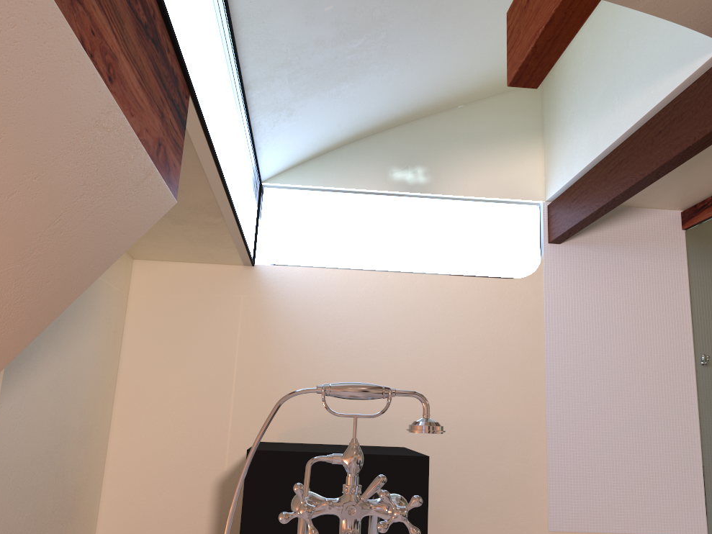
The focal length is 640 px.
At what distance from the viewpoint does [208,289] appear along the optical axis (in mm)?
4282

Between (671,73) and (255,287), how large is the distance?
2727 mm

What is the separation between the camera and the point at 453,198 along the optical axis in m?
4.63

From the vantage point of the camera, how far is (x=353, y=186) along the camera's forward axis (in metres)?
4.57

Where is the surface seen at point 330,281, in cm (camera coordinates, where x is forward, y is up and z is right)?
(437, -10, -18)

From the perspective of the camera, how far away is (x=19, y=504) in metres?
2.79

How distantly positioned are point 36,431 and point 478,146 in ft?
11.2

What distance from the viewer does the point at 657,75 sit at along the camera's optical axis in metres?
3.24

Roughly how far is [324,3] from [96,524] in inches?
129

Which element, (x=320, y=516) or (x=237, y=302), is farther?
(x=237, y=302)

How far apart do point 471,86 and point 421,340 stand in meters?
1.84

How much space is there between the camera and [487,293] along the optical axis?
4429 millimetres

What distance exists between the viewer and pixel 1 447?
2.58 meters

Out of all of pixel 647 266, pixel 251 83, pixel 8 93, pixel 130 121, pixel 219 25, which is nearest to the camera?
pixel 8 93

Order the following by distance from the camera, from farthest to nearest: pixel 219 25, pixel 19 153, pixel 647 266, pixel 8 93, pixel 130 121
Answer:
1. pixel 647 266
2. pixel 219 25
3. pixel 130 121
4. pixel 19 153
5. pixel 8 93

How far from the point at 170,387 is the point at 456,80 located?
2796 millimetres

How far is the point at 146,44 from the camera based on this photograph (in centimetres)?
151

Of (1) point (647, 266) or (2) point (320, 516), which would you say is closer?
(2) point (320, 516)

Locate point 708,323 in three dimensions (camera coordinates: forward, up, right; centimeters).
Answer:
(429, -38, 239)

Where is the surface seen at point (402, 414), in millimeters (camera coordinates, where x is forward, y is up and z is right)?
(4185, -979, 305)

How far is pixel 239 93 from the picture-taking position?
3.24m

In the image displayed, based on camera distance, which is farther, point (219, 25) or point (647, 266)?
point (647, 266)

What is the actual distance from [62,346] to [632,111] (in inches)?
126
